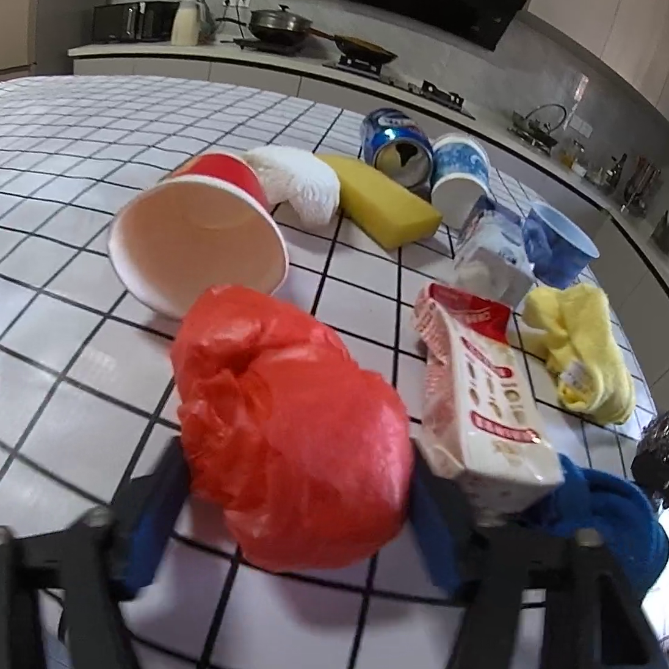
With respect to the red plastic bag at (296, 439), is the yellow cloth at (574, 337) on the right or the left as seen in the photo?
A: right B: left
A
The red plastic bag at (296, 439) stays where it is. Does the yellow cloth at (574, 337) need to move up or down in the image to get there?
A: up B: down
B
Is the red plastic bag at (296, 439) narrower than 40 mm or not?
A: No B: Yes
A
Camera-relative depth: does the yellow cloth at (574, 337) move closer or farther to get to the red plastic bag at (296, 439)?
A: closer B: farther
A
